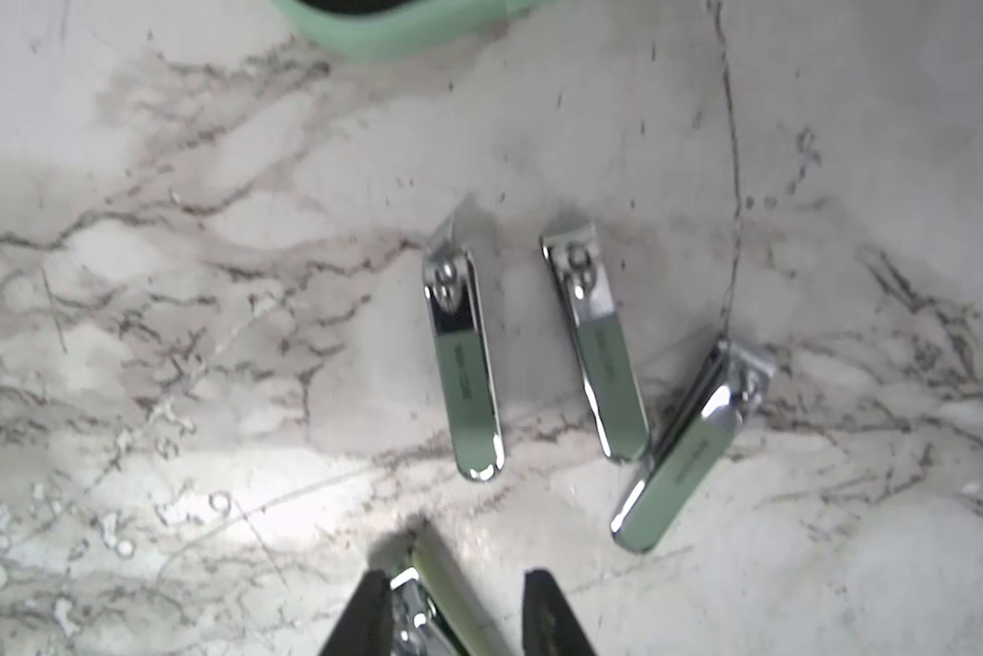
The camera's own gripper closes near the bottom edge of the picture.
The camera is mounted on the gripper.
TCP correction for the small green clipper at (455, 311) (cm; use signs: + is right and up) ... [-0.2, 3.2]
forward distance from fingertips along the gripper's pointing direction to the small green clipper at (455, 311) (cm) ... 4.5
